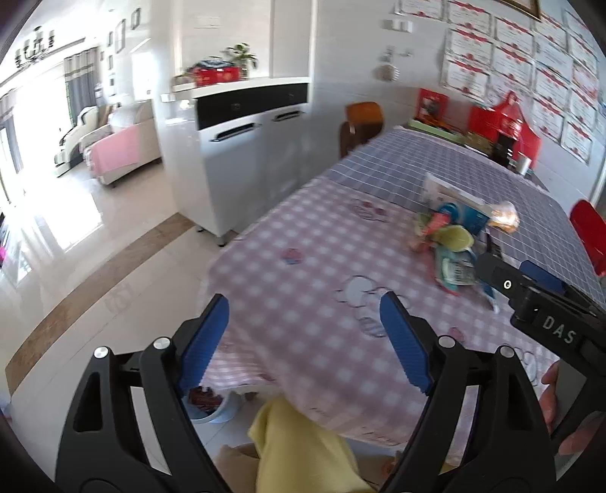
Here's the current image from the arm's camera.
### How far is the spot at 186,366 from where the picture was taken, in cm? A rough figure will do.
About 6 centimetres from the camera.

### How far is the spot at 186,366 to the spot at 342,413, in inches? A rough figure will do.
It's about 6 inches.

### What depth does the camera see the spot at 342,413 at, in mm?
Maybe 153 millimetres.

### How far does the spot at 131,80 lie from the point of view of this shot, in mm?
Around 2085 millimetres.

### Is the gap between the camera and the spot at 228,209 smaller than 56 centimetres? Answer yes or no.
no

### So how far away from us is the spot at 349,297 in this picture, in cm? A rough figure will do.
I'd say 24 centimetres.

